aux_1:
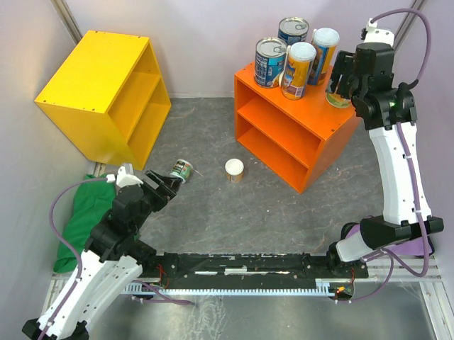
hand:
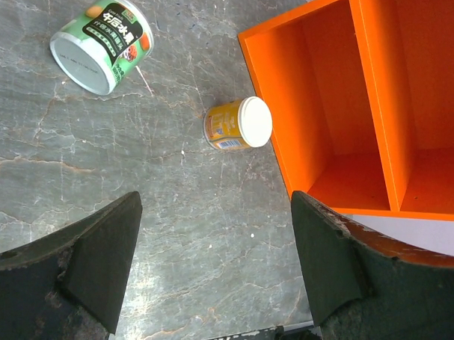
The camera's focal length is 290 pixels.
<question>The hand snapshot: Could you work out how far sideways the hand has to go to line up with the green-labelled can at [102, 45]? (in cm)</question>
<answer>9.4 cm to the left</answer>
